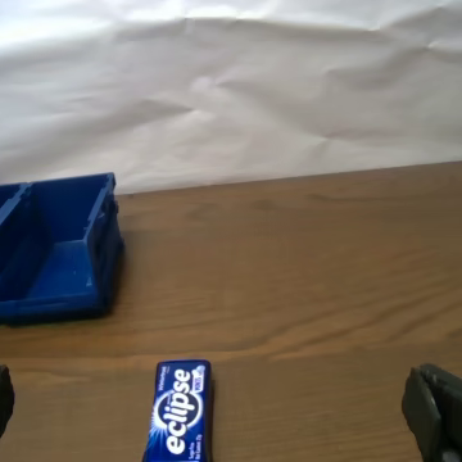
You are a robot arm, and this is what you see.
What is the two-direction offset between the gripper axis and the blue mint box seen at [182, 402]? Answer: left: 2.2 cm and down: 14.7 cm
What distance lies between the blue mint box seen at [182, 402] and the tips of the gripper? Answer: 18.5 cm
